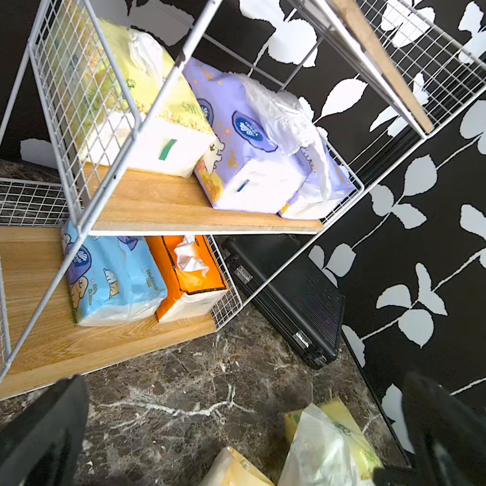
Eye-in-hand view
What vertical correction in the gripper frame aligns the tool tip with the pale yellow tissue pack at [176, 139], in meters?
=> The up/down move of the end effector in its own frame that lines it up with the pale yellow tissue pack at [176, 139] is 0.029 meters up.
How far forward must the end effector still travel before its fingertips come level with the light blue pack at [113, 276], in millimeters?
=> 254 millimeters or so.
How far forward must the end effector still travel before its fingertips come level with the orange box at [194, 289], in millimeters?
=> 285 millimeters or so.
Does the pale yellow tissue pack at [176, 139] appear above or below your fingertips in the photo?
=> In the photo, the pale yellow tissue pack at [176, 139] is above the fingertips.
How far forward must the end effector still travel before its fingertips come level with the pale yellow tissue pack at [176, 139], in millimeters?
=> 168 millimeters or so.
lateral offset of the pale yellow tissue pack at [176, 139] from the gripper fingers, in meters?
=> Probably 0.055 meters to the left.
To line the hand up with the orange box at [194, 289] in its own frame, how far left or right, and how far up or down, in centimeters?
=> To line the gripper up with the orange box at [194, 289] in its own frame, it should move 7.7 centimeters to the left and 19.7 centimeters down.
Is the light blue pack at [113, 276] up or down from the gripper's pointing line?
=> In the tool frame, pointing straight at the light blue pack at [113, 276] requires the gripper to move down.
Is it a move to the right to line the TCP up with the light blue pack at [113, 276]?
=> no
